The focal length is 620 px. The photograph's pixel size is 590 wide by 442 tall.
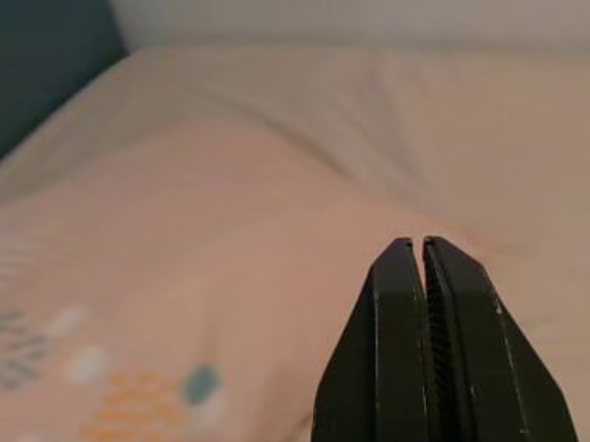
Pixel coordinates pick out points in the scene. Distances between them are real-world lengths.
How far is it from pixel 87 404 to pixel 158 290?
0.262ft

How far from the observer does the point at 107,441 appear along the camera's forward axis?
382 millimetres

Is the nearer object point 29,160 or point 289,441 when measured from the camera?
point 289,441

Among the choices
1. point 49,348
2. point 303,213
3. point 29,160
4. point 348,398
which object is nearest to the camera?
point 348,398

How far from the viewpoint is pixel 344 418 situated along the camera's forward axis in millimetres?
72

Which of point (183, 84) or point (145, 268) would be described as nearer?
point (145, 268)

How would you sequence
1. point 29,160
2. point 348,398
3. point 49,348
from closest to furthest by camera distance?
point 348,398 < point 49,348 < point 29,160

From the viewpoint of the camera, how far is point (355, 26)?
89.7 cm

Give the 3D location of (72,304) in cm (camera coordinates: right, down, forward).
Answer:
(-14.4, 5.4, 42.5)

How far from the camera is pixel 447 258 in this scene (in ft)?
0.31

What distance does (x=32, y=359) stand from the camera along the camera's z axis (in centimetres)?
40.1

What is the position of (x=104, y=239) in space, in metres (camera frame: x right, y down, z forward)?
(-0.138, 0.013, 0.469)

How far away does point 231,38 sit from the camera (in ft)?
3.23

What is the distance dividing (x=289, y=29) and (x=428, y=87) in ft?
0.84

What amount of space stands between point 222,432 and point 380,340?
349mm

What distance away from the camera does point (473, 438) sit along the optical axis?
68mm

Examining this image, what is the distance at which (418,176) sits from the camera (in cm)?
67.8

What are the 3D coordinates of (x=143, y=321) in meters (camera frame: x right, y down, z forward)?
(-0.096, 0.064, 0.414)

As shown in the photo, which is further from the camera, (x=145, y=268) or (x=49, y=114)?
(x=49, y=114)

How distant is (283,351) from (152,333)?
86mm

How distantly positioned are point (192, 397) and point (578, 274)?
13.87 inches

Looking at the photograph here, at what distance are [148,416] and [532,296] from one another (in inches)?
13.03

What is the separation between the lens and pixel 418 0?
84.0cm
